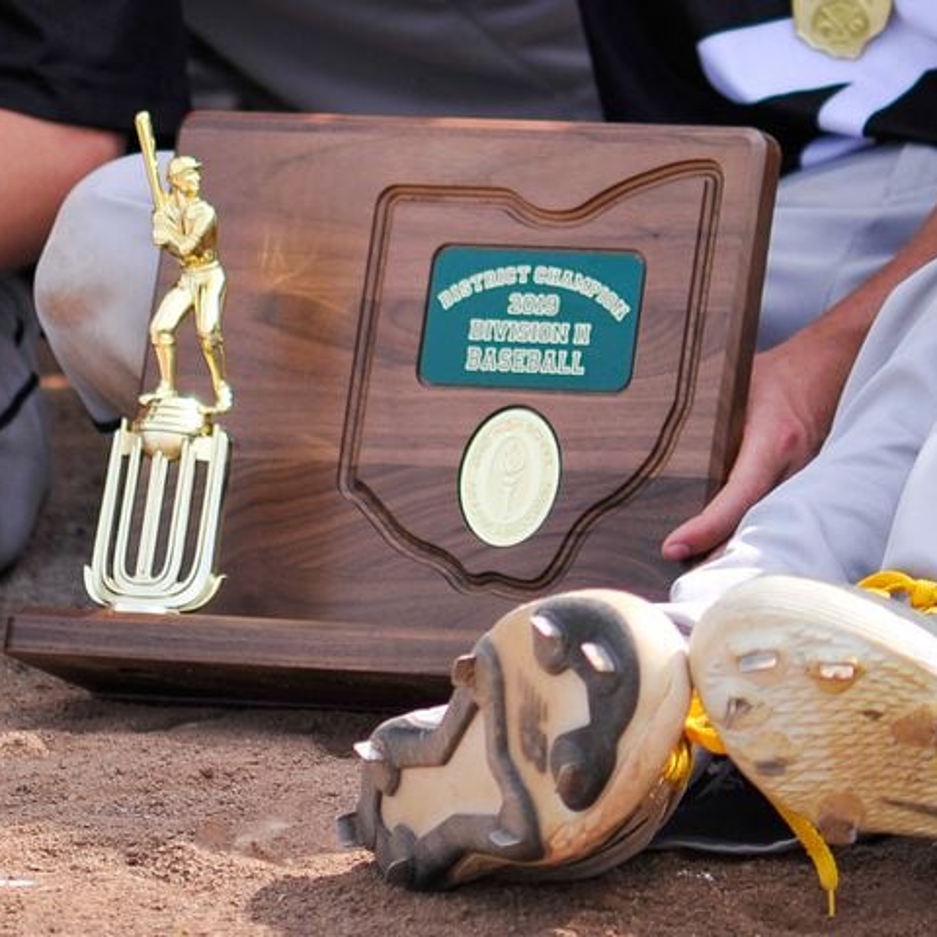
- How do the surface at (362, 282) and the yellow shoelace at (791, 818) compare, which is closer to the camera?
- The yellow shoelace at (791, 818)
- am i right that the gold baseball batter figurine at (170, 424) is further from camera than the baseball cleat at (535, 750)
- Yes
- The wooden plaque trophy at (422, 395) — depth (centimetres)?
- 198.0 centimetres
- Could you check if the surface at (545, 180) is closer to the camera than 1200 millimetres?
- No
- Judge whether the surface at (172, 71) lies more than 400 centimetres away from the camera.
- No
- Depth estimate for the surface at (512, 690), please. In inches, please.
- 59.3 inches
